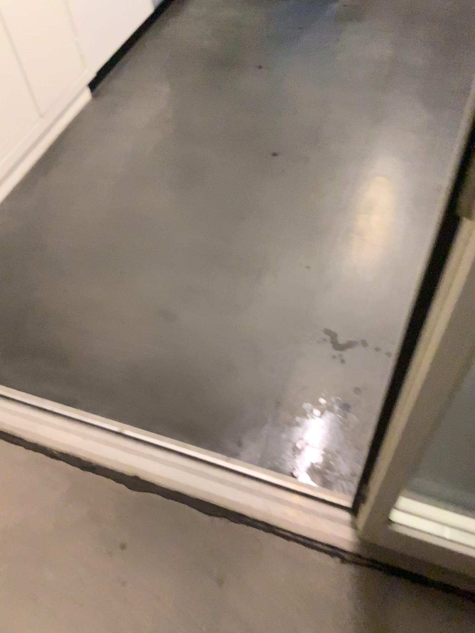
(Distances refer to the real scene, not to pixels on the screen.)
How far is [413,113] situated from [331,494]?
1.53 m

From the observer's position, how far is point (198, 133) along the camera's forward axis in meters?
2.07

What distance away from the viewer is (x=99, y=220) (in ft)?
5.91

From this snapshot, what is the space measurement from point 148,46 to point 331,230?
151 cm

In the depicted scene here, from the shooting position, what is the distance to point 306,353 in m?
1.42

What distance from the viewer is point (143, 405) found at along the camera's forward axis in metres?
1.36

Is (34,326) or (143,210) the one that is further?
(143,210)

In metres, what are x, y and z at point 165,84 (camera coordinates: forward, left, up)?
(2.32, 0.31, 0.99)

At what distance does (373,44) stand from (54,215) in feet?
5.28

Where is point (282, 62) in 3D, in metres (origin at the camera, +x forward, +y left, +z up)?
(2.35, -0.20, 1.10)

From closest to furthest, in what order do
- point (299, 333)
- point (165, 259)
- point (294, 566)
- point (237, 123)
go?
point (294, 566) → point (299, 333) → point (165, 259) → point (237, 123)

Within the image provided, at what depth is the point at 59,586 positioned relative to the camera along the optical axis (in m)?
1.09

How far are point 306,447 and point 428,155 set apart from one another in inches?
46.7

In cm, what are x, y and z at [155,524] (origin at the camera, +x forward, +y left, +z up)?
(115, 17, -46)

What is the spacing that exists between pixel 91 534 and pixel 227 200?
3.69 feet

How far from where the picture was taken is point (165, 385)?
139 centimetres

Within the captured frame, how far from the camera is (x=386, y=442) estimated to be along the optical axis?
84 centimetres

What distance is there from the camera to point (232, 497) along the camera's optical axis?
3.80 feet

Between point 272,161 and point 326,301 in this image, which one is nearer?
point 326,301

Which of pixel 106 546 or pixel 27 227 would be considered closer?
pixel 106 546

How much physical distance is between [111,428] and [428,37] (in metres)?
2.21

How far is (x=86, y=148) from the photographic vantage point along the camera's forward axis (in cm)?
207

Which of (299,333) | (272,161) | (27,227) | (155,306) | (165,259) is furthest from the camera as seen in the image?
(272,161)
